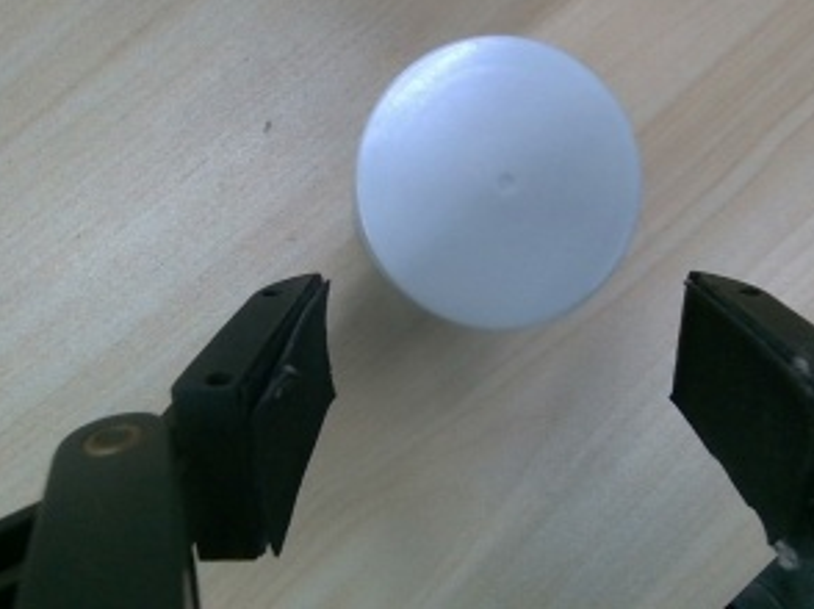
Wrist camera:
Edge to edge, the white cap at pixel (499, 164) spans 4 centimetres.
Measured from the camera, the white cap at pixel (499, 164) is 8 centimetres away.
